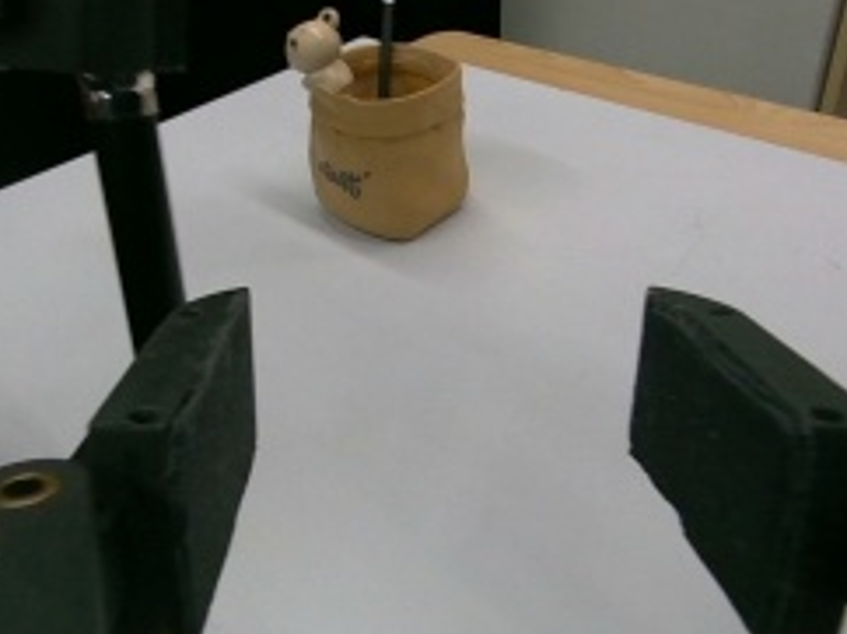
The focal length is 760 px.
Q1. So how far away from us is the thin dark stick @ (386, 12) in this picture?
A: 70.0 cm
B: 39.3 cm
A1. B

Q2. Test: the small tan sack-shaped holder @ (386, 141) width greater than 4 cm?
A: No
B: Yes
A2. B

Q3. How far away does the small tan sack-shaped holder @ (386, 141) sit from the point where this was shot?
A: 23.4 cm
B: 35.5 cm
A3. B

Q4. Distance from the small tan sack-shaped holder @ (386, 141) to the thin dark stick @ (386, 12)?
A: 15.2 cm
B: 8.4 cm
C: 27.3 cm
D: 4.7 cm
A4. B

